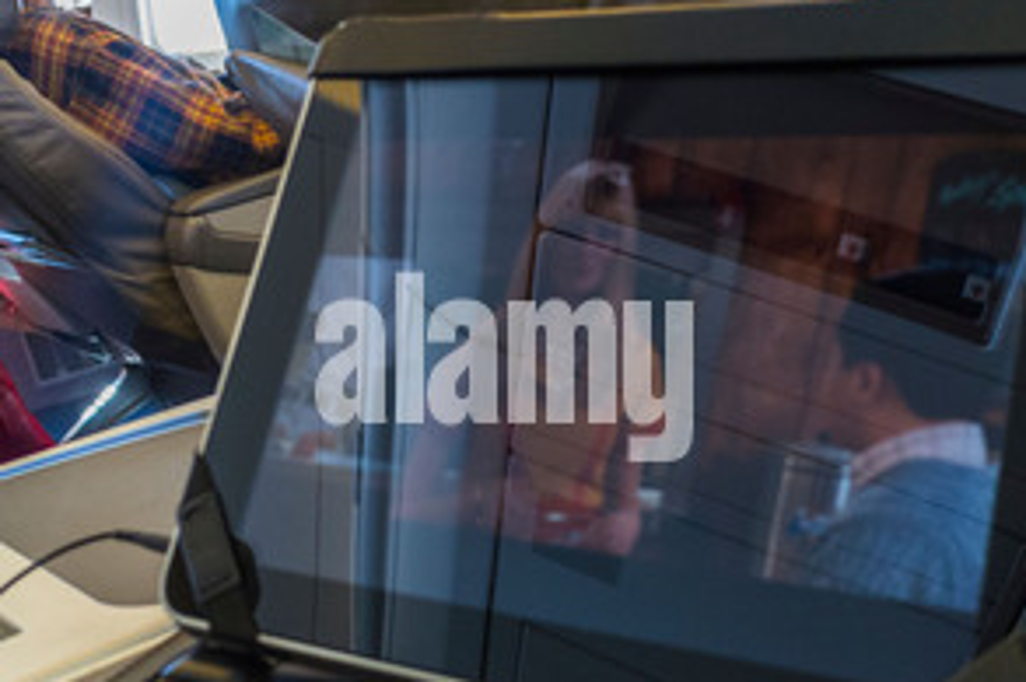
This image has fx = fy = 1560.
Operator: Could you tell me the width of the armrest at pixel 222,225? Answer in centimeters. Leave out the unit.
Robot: 12
